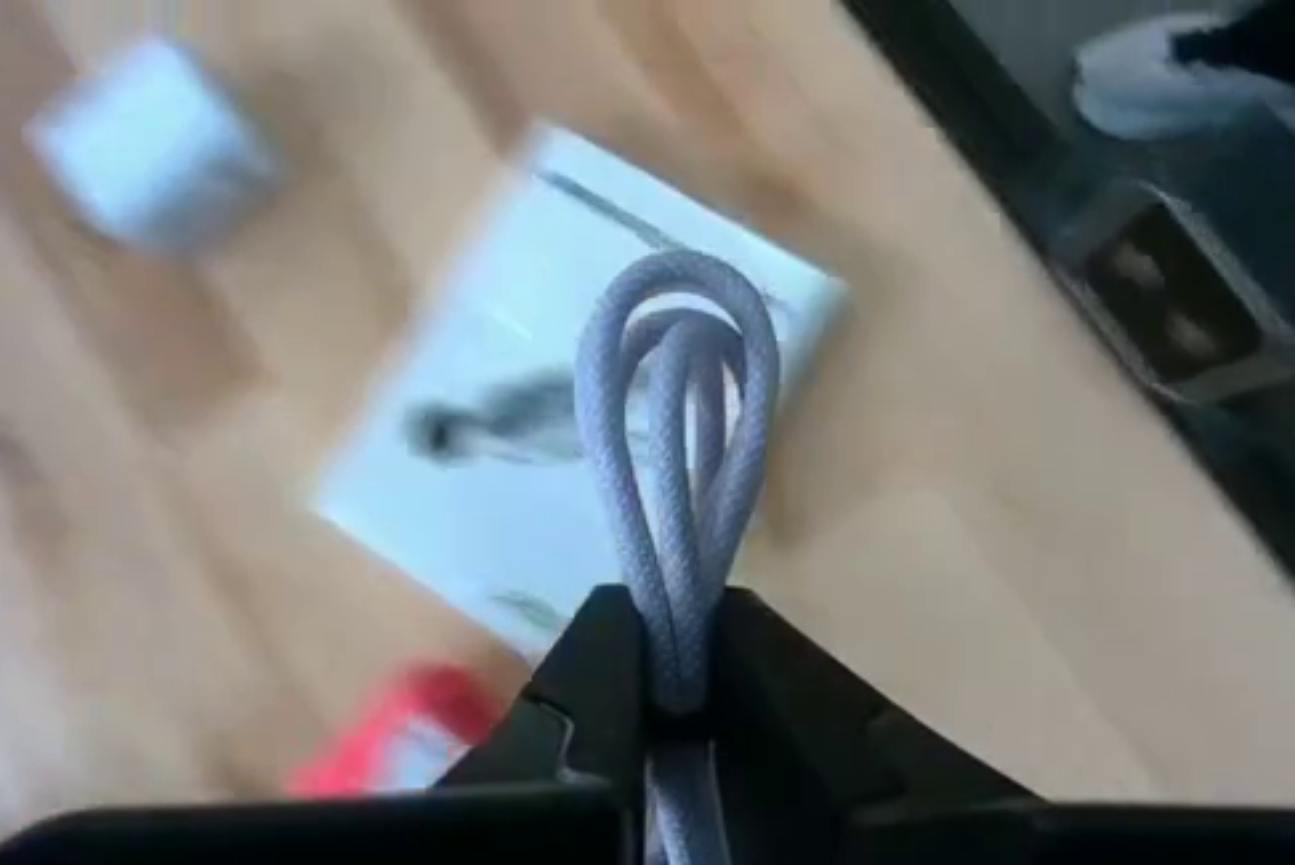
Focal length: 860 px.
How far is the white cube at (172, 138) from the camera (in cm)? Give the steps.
Real span ≈ 4.8 cm
Edge pixels: (84, 213), (227, 93)
Span in pixels = √((227 − 84)² + (213 − 93)²) = 187 px
Depth = focal length × real span ÷ span in pixels = 860 × 4.8 ÷ 187 = 22.1 cm
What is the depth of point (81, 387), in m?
0.25
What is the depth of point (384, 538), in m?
0.22
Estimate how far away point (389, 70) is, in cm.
24.5
